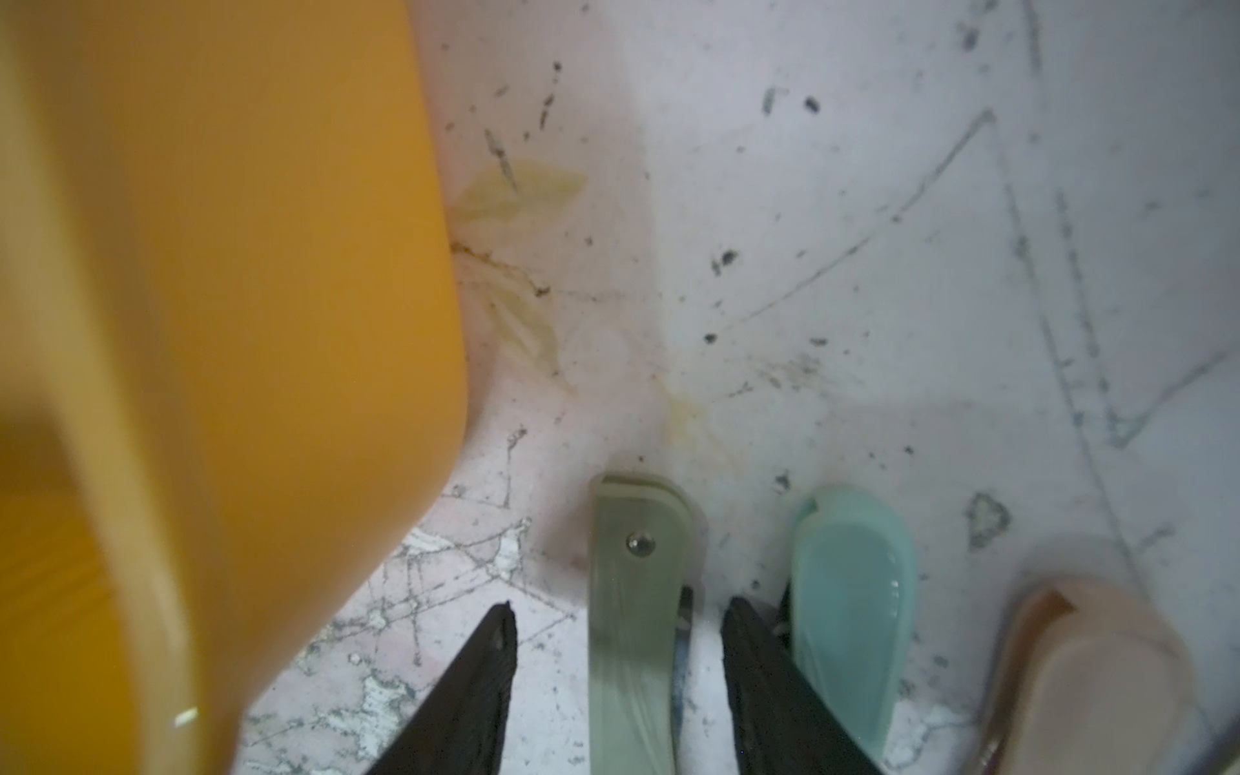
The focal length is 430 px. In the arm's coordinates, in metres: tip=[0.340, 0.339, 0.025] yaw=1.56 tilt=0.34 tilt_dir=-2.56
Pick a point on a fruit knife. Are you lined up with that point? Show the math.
Fruit knife: pixel (633, 638)
Where the gripper would land: (616, 628)
Gap right in the image ≈ 0.004 m
Gap up in the image ≈ -0.001 m
Image right, in the arm's axes = (cos(yaw), sin(yaw)) = (cos(1.56), sin(1.56)) = (0.011, 1.000)
Image up, in the arm's axes = (-sin(yaw), cos(yaw)) = (-1.000, 0.011)
Move = gap right × image right + gap up × image up = 0.004 × (0.011, 1.000) + (-0.001) × (-1.000, 0.011) = (0.001, 0.004) m
Goal = tip + move = (0.340, 0.339) + (0.001, 0.004) = (0.341, 0.343) m
Distance to move = √(0.001² + 0.004²) = 0.004 m
Lined up (within 0.02 m)? 0.004 < 0.02, so yes
